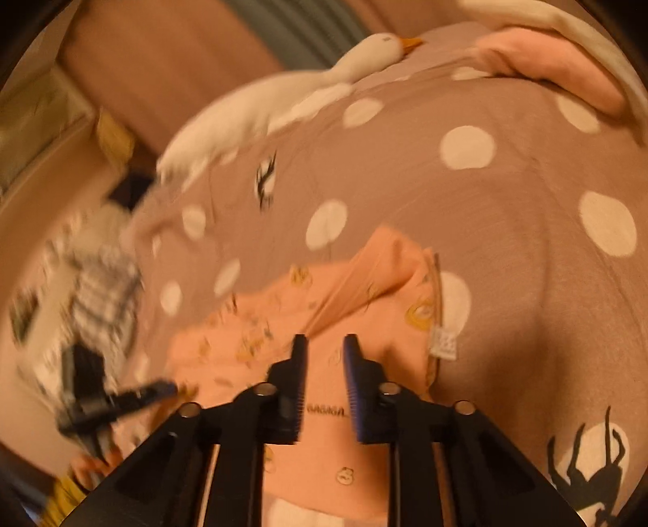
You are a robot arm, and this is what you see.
Of the spot at pixel x=314, y=438 and the white plush goose seen at x=284, y=101, the one nearer the lens is the spot at pixel x=314, y=438.
Of the spot at pixel x=495, y=238 and the spot at pixel x=382, y=408, the one nearer the lens is the spot at pixel x=382, y=408.
Of the spot at pixel x=209, y=106 and the spot at pixel x=244, y=302, the one nearer the lens is the spot at pixel x=244, y=302.
Of the spot at pixel x=417, y=106 and the spot at pixel x=170, y=232, the one nearer the lens is the spot at pixel x=417, y=106.
Going straight from the white plush goose seen at x=284, y=101 to the spot at pixel x=382, y=408 covers 620 mm.
